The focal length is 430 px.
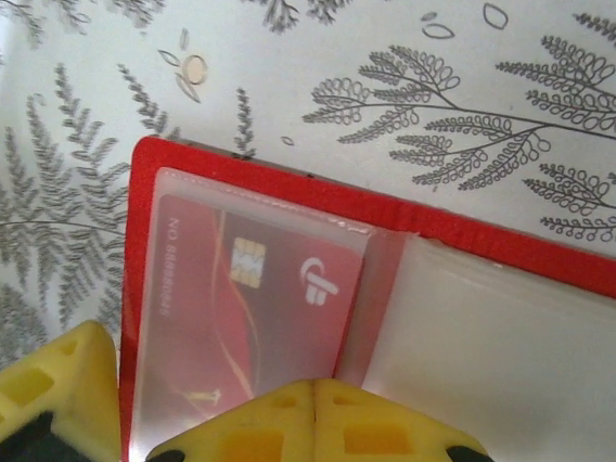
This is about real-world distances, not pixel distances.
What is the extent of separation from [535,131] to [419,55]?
2.7 centimetres

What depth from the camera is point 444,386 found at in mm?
87

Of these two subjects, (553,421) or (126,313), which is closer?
(553,421)

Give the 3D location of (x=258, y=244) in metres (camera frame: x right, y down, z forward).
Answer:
(-0.011, 0.003, 0.097)

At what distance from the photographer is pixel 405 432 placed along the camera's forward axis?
69 millimetres

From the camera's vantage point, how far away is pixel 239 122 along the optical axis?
10.7 cm

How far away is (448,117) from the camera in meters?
0.084

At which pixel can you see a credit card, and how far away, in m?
(243,306), 0.101 m

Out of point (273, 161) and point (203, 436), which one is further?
point (273, 161)

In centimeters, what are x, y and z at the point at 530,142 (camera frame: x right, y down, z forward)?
(4.1, -1.6, 7.8)

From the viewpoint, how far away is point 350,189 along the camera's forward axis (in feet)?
0.297

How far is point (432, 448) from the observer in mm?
62

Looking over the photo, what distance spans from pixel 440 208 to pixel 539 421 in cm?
4.5

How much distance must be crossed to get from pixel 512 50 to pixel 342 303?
5.9 cm

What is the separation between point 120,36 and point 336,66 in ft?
0.227

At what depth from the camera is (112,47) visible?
0.124 m

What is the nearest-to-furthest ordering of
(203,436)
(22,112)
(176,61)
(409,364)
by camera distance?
(203,436) → (409,364) → (176,61) → (22,112)

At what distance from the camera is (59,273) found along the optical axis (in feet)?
0.498
